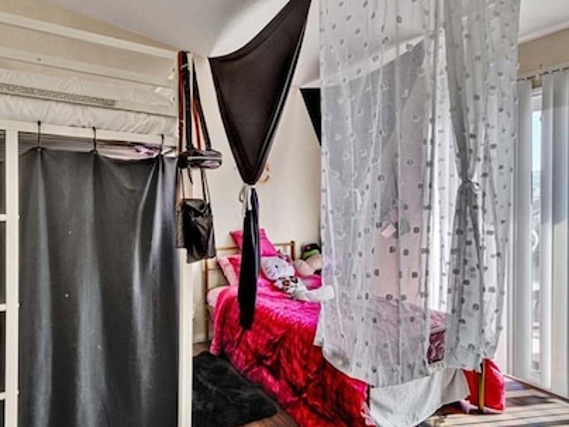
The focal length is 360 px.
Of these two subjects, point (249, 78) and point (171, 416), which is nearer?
point (171, 416)

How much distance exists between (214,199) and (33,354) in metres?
2.50

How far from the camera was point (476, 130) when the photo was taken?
6.06 ft

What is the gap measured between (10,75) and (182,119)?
1.92 feet

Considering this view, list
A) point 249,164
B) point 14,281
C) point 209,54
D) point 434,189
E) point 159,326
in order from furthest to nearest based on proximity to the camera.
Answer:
point 209,54 → point 249,164 → point 434,189 → point 159,326 → point 14,281

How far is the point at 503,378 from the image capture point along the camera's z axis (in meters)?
2.78

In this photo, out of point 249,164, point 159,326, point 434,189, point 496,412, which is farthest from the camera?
point 496,412

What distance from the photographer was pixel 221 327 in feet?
10.4

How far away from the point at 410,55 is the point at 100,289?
65.0 inches

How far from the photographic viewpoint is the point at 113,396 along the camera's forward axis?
1352mm

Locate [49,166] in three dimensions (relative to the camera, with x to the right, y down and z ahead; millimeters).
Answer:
(-825, -163, 1192)

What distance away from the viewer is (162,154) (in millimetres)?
1424

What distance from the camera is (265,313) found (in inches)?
105

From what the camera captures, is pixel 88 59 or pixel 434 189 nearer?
pixel 434 189

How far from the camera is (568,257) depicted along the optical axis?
2651 mm

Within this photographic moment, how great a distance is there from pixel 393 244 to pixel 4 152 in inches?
61.3

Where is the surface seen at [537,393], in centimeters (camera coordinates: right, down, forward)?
(182, 131, 284)

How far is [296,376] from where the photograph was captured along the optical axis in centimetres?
233

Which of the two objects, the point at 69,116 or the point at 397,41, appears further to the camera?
the point at 397,41

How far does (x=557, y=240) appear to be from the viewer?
8.88 feet

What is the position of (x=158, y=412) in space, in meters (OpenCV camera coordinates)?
(-0.52, 0.81, 1.45)

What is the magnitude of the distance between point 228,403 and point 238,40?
2.71 meters

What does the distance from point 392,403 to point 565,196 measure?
6.03ft
